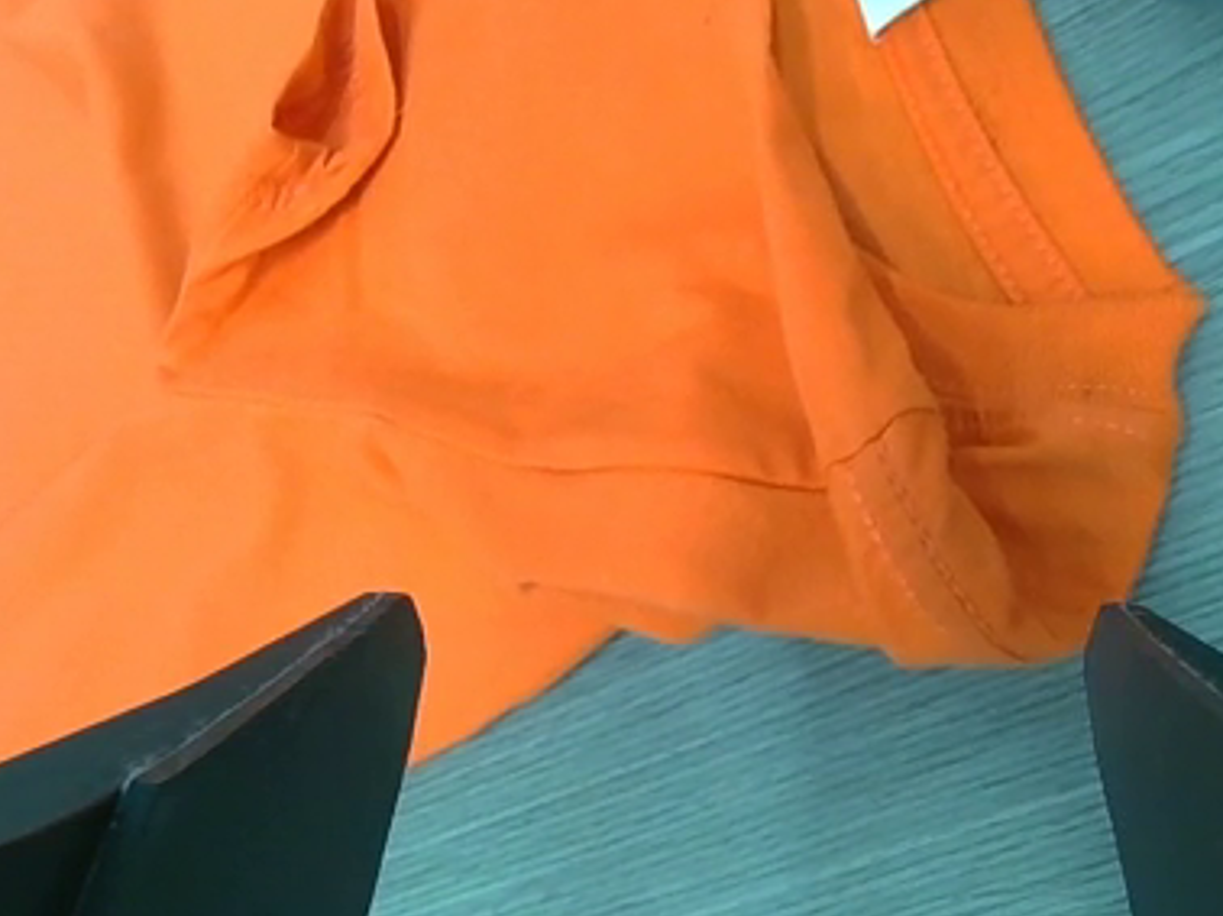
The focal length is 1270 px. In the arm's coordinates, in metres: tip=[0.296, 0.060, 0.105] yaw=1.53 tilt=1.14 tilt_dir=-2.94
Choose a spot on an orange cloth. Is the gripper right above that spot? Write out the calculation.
Orange cloth: at (393, 179)
Where the gripper would land: (937, 673)
Offset right in the image: about -0.132 m
Offset up in the image: about 0.116 m
Image right, in the arm's axes = (cos(yaw), sin(yaw)) = (cos(1.53), sin(1.53)) = (0.041, 0.999)
Image up, in the arm's axes = (-sin(yaw), cos(yaw)) = (-0.999, 0.041)
Move = offset right * image right + offset up * image up = -0.132 * (0.041, 0.999) + 0.116 * (-0.999, 0.041) = (-0.121, -0.127) m
Goal = tip + move = (0.296, 0.060) + (-0.121, -0.127) = (0.175, -0.067) m
Length of the move = sqrt((-0.121)^2 + (-0.127)^2) = 0.175 m
Lined up (within 0.02 m)? 0.175 >= 0.02, so no
